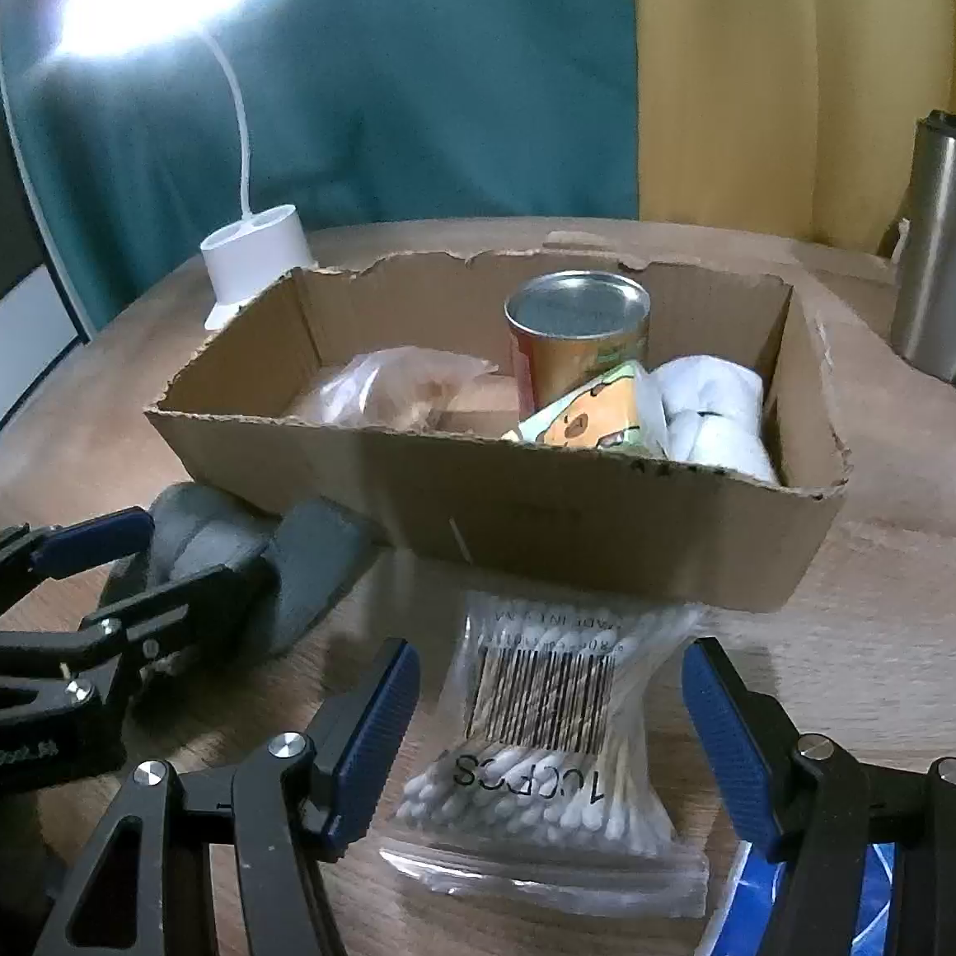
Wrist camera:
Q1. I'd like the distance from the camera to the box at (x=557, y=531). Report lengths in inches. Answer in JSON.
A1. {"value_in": 5.8}

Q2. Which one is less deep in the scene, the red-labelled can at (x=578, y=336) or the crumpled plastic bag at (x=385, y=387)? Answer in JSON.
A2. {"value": "red-labelled can"}

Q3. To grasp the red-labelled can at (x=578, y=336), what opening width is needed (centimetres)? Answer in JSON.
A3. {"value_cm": 4.9}

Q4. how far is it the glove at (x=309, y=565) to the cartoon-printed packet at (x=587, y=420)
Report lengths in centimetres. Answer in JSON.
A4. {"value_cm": 10.3}

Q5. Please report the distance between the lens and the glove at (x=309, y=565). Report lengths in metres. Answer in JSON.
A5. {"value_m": 0.155}

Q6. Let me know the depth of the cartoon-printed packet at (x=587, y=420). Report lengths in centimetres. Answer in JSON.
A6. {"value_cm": 15.6}

